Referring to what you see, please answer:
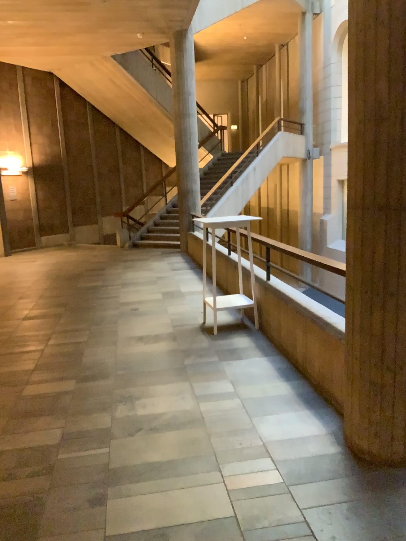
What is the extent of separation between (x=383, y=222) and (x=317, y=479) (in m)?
1.36

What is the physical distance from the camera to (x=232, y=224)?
4.70m

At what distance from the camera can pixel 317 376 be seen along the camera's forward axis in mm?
3340

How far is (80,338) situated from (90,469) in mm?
2313

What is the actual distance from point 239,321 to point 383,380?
2544 millimetres

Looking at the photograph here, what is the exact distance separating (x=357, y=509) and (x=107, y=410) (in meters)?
1.72

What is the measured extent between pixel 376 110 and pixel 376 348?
1.19 metres

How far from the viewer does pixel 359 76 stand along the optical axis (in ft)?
7.27

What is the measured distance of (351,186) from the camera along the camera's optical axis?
7.59ft

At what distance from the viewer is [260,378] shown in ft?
11.7

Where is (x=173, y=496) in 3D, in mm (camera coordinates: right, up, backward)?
(-143, -1158, -2256)

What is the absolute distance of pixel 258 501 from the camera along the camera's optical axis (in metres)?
2.20

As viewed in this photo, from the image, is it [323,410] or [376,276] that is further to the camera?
[323,410]

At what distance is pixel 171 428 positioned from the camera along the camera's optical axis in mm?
2863

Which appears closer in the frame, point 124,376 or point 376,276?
point 376,276

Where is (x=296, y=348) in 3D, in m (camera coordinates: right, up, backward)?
(0.79, -0.71, -3.81)

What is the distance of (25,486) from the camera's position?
2367 millimetres

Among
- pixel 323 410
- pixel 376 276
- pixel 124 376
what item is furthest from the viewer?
pixel 124 376

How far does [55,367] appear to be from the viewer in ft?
12.9

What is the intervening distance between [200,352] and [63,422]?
1484mm

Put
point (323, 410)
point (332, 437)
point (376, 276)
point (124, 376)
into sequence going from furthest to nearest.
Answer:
point (124, 376) > point (323, 410) > point (332, 437) > point (376, 276)

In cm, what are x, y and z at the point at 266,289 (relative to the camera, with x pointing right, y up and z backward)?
(66, -26, -462)
